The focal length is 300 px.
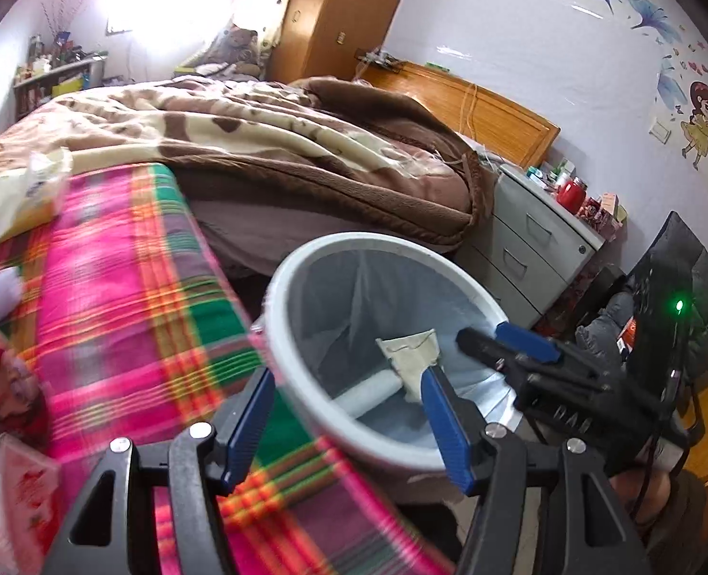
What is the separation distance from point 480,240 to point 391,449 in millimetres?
900

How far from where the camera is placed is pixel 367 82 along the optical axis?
1.518 meters

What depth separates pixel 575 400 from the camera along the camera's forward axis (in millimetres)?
101

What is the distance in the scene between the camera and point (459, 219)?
2.298ft

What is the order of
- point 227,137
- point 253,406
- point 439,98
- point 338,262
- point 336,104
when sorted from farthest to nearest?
point 439,98 > point 336,104 > point 227,137 > point 338,262 > point 253,406

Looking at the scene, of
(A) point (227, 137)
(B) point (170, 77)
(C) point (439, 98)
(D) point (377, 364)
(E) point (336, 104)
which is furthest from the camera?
(B) point (170, 77)

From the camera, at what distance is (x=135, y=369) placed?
137 mm

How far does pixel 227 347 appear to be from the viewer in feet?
0.566

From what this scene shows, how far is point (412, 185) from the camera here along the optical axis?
2.333ft

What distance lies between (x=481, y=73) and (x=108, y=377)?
1.769 metres

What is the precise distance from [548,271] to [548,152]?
2.197 ft

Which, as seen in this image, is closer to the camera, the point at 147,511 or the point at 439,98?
the point at 147,511

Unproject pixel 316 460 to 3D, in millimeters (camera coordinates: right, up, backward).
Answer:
(-20, -94, -141)

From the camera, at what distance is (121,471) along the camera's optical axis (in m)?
0.048

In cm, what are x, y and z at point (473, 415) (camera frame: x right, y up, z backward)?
(3.9, -4.1, -8.4)

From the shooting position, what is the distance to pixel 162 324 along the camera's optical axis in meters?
0.165

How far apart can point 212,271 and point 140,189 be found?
0.169m

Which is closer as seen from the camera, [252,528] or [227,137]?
[252,528]

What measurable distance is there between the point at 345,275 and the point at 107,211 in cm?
27.3

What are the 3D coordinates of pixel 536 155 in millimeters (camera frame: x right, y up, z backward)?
(763, 557, -970)

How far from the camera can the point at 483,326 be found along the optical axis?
0.981ft

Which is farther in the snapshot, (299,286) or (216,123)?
(216,123)

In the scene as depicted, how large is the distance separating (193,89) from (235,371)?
151.4cm
